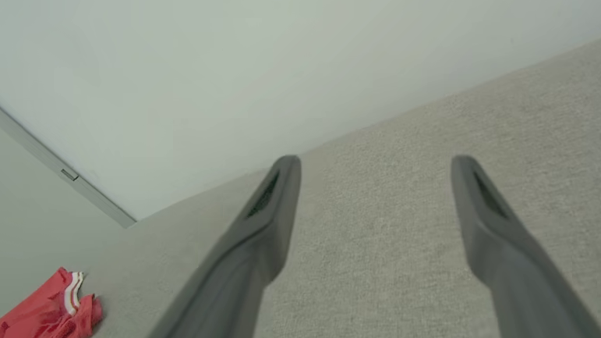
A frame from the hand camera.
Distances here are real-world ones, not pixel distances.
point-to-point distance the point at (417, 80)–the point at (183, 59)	40.5 centimetres.
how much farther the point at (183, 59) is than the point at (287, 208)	60.0 centimetres.
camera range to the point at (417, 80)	57.7 centimetres.
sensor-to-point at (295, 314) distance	29.6 centimetres.
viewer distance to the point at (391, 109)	62.5 centimetres.
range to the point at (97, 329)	47.9 centimetres.
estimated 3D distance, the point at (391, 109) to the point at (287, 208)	56.1 centimetres.
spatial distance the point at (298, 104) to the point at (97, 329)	41.9 centimetres.
